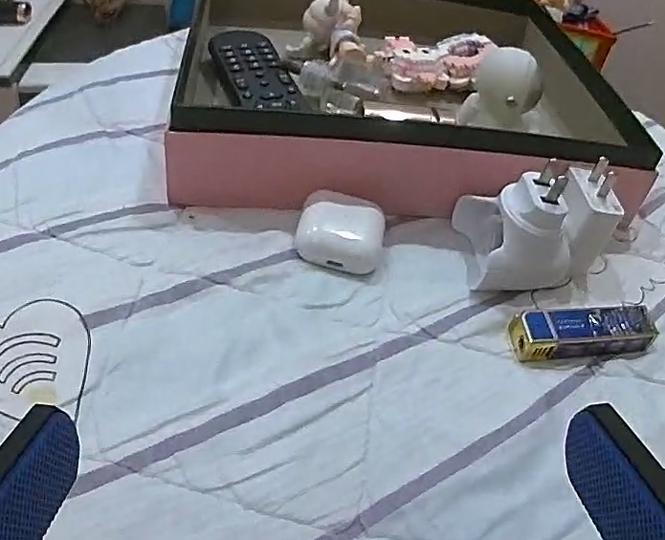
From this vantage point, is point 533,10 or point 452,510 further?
point 533,10

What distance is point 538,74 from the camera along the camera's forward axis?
335 millimetres

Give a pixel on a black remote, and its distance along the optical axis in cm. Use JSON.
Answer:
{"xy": [249, 69], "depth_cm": 36.8}

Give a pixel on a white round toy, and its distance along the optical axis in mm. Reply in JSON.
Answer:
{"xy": [508, 83], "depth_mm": 330}

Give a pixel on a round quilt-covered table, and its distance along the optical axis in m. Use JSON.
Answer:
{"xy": [331, 471], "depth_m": 0.214}

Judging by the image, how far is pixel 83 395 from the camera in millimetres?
216

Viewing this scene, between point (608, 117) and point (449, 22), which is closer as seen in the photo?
point (608, 117)

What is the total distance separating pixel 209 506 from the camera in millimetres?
197

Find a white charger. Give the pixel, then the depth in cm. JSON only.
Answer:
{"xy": [599, 207], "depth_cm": 28.2}

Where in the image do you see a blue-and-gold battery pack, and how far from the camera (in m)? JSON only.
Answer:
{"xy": [582, 333], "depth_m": 0.267}

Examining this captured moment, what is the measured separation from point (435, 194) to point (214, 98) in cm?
15.9

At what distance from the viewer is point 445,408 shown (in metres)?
0.24

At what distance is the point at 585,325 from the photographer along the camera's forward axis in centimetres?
27.0

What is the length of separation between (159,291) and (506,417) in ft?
0.54

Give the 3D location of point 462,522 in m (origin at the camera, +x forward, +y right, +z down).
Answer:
(0.206, 0.050, 0.096)

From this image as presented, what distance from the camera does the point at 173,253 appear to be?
10.86 inches

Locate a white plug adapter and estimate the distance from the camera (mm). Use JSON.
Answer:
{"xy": [522, 241], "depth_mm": 275}

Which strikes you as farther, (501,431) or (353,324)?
(353,324)

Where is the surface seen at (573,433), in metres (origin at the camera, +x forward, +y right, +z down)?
(0.106, 0.047, 0.032)

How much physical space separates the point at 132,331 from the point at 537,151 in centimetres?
22.2

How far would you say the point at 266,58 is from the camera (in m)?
0.38

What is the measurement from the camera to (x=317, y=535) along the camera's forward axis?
19.6 cm

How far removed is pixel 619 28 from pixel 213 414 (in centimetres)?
150.2
